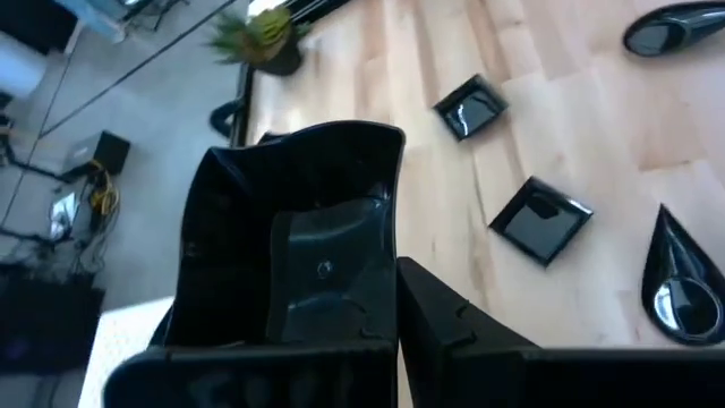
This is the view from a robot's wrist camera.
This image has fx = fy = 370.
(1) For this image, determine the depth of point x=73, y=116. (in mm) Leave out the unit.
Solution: 3857
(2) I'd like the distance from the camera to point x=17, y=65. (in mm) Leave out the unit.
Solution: 4253
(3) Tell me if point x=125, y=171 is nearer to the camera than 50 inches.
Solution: no
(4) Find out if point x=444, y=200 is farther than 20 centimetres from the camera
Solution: yes
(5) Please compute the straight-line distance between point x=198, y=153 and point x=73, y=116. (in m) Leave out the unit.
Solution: 2.602
